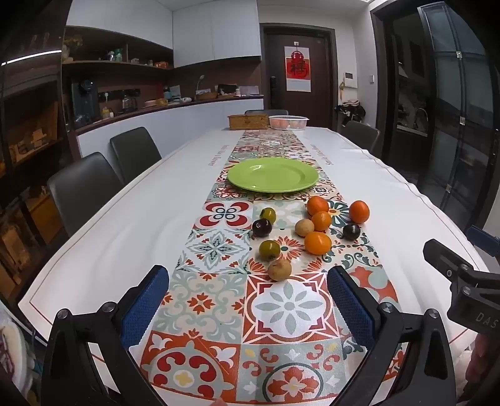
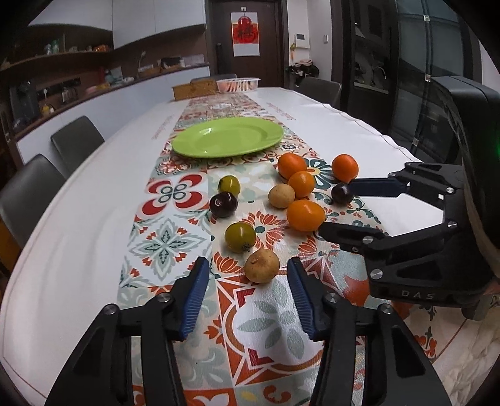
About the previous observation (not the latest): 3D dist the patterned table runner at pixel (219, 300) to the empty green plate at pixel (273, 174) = 0.354 metres
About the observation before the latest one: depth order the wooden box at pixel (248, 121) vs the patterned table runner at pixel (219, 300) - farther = The wooden box
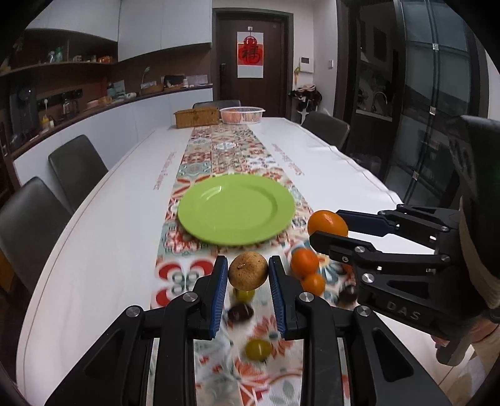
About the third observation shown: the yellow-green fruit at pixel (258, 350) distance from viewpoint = 0.154 metres
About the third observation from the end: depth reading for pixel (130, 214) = 0.367 metres
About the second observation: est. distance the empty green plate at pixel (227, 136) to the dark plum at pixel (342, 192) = 0.263 metres
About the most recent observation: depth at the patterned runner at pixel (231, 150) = 0.639 metres
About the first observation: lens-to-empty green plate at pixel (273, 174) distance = 0.478 metres
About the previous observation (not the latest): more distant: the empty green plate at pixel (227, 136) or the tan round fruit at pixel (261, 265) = The empty green plate
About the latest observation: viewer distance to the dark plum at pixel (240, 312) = 0.188 metres
